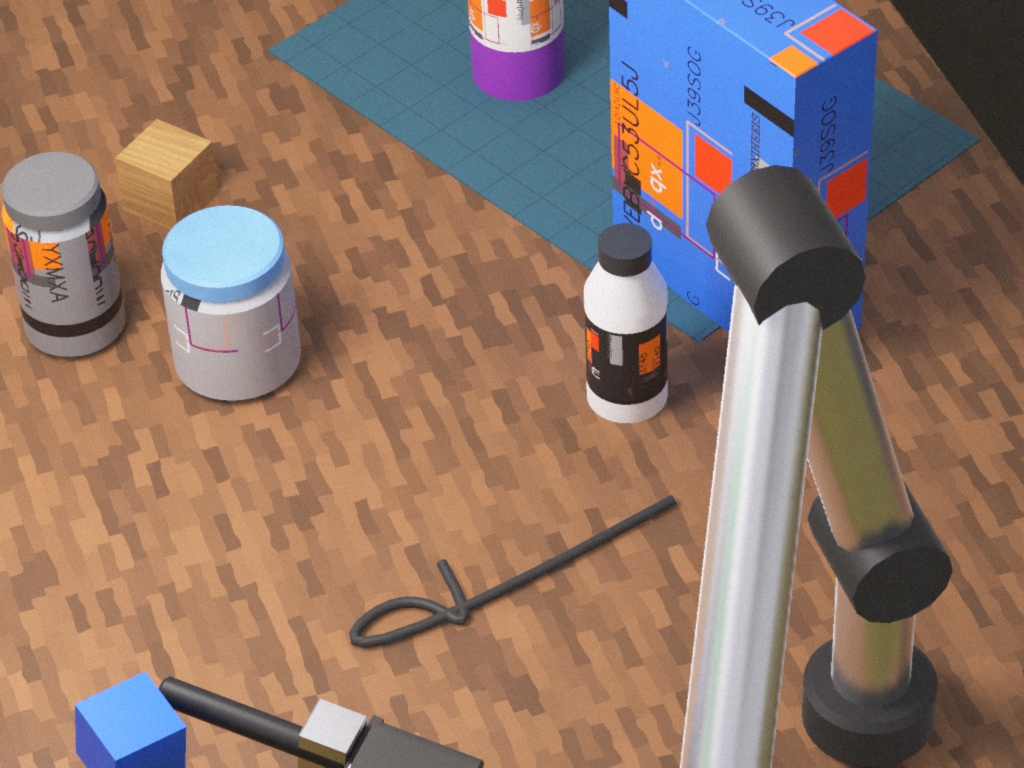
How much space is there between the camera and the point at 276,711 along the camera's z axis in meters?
1.72

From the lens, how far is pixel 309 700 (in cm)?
172.5

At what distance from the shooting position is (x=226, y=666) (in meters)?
1.74

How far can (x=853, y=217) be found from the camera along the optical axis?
72.24 inches

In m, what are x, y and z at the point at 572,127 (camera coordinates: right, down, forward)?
(0.038, -0.162, 2.046)

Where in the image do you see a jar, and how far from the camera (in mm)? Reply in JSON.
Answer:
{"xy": [230, 303], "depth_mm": 1830}

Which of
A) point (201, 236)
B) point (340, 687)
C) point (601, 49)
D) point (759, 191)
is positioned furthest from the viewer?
point (601, 49)

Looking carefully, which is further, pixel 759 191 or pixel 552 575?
pixel 552 575

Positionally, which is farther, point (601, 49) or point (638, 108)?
point (601, 49)

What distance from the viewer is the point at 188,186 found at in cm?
198.1

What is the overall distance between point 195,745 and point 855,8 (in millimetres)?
720

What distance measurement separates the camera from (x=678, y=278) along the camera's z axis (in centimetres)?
192.5

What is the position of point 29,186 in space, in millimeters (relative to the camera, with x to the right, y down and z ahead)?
(-275, -113, 1849)

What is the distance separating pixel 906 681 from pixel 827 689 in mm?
41

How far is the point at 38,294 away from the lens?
1.88 m

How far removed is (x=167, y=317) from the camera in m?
1.87

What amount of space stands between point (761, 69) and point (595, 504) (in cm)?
26.3

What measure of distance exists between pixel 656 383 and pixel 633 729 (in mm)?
234
